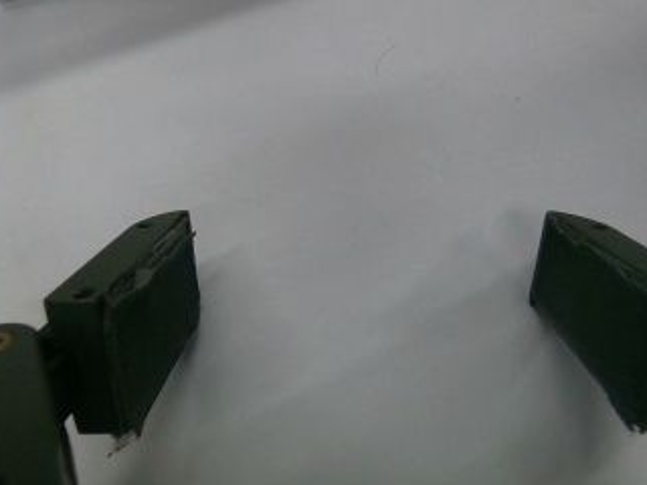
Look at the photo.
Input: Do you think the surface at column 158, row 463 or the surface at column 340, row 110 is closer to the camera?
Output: surface at column 158, row 463
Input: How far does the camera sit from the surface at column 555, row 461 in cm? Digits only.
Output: 9.0
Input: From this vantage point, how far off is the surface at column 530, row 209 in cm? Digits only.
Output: 11.5
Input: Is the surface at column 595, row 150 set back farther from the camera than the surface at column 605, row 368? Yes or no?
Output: yes
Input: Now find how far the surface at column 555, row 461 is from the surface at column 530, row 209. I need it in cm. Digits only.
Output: 6.1
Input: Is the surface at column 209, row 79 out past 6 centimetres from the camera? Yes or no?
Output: yes
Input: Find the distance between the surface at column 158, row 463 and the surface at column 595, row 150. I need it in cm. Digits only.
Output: 13.7
